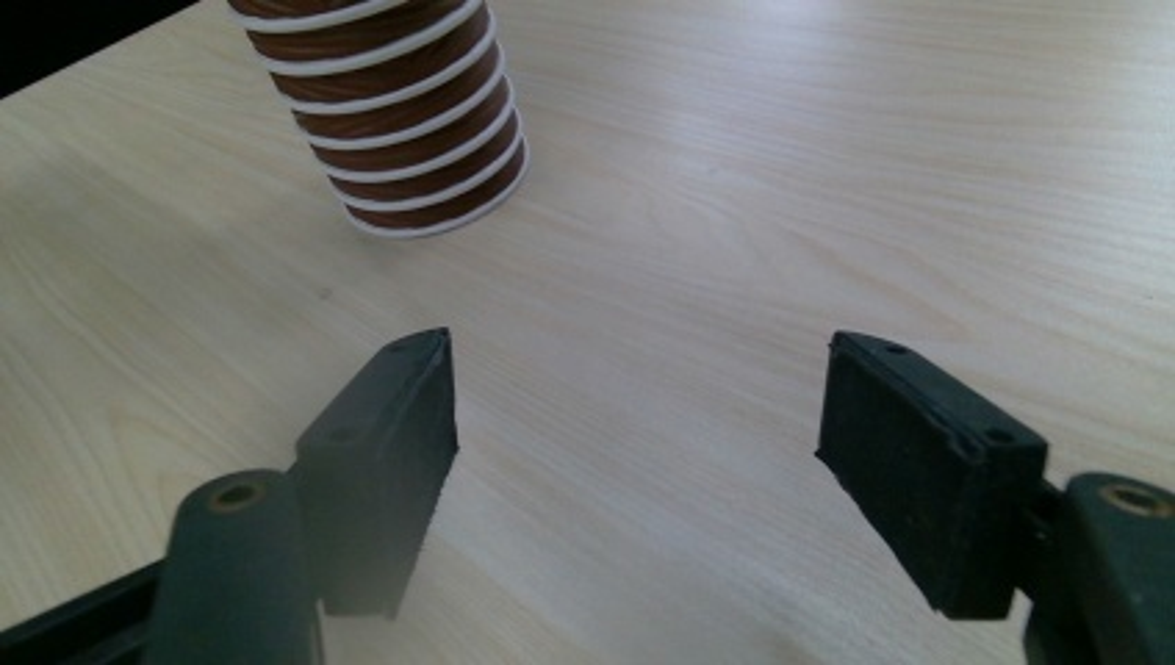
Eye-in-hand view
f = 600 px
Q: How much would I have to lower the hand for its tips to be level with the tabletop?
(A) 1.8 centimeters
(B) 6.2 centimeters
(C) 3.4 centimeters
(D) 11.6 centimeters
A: (B) 6.2 centimeters
